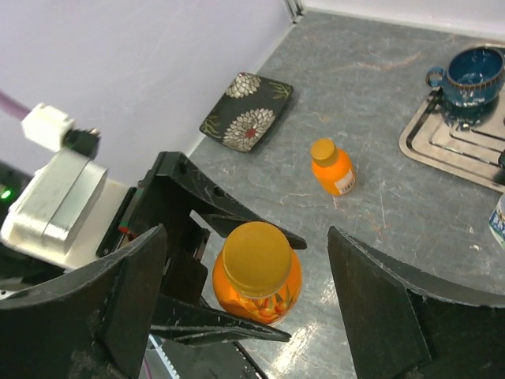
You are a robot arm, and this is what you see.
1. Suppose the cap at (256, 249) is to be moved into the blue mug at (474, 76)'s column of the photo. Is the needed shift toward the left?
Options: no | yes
no
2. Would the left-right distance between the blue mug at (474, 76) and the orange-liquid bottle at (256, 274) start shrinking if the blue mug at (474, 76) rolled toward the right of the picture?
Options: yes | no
no
